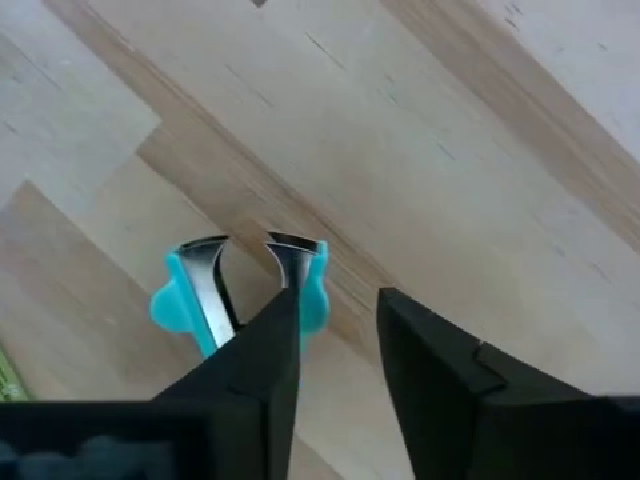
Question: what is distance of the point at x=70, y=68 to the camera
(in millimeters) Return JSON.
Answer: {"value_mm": 129}

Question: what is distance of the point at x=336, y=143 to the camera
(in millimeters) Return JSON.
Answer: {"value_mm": 128}

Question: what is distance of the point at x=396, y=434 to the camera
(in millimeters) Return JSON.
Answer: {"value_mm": 136}

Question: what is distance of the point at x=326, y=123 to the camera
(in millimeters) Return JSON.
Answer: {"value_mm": 127}

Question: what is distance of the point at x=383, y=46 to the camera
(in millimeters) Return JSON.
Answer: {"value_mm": 124}

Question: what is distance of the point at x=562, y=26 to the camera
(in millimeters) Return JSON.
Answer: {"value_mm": 121}

